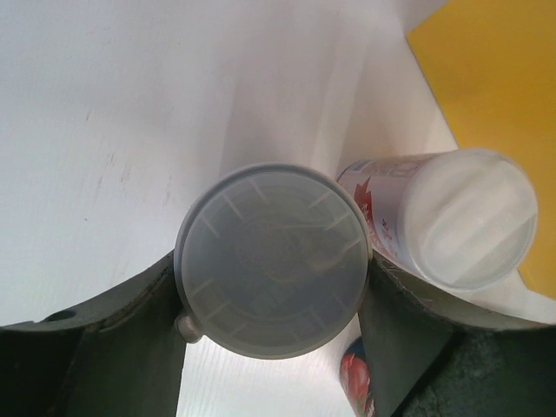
* **distance between the spot at [269, 391] and the spot at [446, 268] (meters):** 0.194
* **the spot at [269, 391] distance from viewpoint (meters):** 0.277
* **the spot at [43, 98] camera range (meters):** 0.230
* **the spot at [159, 257] z distance from camera (meters):** 0.253
* **distance to the spot at [161, 14] minus distance to the spot at [446, 268] (meters):** 0.082
